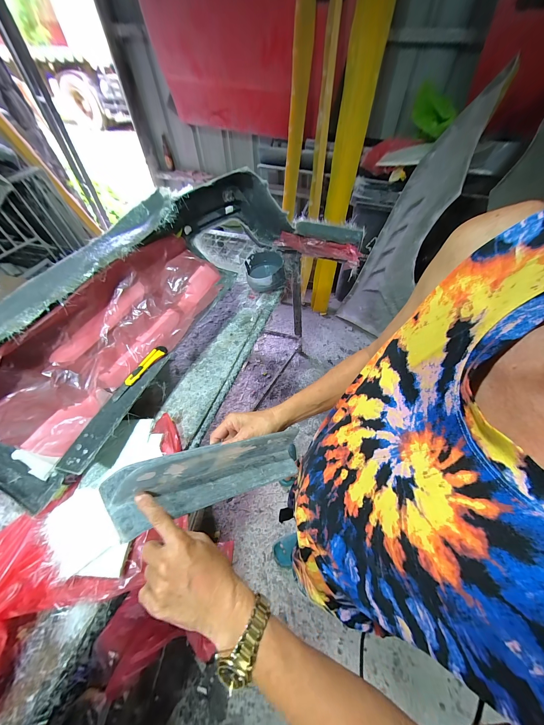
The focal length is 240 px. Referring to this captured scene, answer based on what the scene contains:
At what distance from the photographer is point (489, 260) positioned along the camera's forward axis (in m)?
0.209

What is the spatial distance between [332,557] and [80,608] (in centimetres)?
53.0

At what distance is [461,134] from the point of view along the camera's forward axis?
1098 millimetres

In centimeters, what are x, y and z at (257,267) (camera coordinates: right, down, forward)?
(-6.8, -43.0, 107.8)

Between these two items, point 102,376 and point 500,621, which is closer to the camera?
point 500,621

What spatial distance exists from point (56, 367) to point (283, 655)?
77.0cm

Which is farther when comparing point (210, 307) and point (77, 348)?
point (210, 307)

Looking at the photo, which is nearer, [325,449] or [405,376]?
[405,376]

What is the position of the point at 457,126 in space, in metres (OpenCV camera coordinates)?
(0.862, -1.097, 1.104)

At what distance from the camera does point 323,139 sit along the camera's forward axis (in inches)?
53.35

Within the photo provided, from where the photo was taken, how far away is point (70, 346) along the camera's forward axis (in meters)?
0.665

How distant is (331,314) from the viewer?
2.028 meters

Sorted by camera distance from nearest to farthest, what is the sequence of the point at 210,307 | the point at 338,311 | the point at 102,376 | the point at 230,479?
the point at 230,479, the point at 102,376, the point at 210,307, the point at 338,311

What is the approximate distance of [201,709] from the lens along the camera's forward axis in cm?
82.9

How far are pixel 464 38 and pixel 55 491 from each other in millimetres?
2562

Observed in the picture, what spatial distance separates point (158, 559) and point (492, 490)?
324mm

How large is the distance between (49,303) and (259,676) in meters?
0.791

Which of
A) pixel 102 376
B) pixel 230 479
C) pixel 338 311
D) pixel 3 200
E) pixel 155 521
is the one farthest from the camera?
pixel 338 311

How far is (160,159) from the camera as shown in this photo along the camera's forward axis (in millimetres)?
2148

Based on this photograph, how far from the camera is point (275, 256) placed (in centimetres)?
105.8

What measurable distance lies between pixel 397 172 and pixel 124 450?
1.817 metres

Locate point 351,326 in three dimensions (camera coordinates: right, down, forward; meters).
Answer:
(0.643, -0.290, 1.919)

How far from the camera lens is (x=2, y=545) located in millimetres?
521
